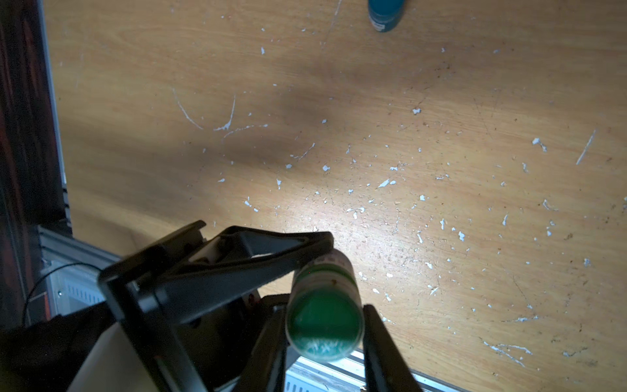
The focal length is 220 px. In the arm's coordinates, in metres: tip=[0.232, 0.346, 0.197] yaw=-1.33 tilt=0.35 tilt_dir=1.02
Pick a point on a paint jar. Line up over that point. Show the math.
Paint jar: pixel (325, 313)
Where the gripper would land: (318, 319)
Gap right in the image ≈ 0.005 m
Gap up in the image ≈ 0.011 m
Image right, in the arm's axes = (cos(yaw), sin(yaw)) = (cos(-1.33), sin(-1.33)) = (0.238, -0.971)
Image up, in the arm's axes = (-sin(yaw), cos(yaw)) = (0.971, 0.238)
Move = gap right × image right + gap up × image up = 0.005 × (0.238, -0.971) + 0.011 × (0.971, 0.238) = (0.012, -0.002) m
New position = tip + move = (0.232, 0.346) + (0.012, -0.002) = (0.244, 0.344) m
Length of the move = √(0.012² + (-0.002)²) = 0.012 m
Already lined up (within 0.02 m)? 0.012 < 0.02, so yes
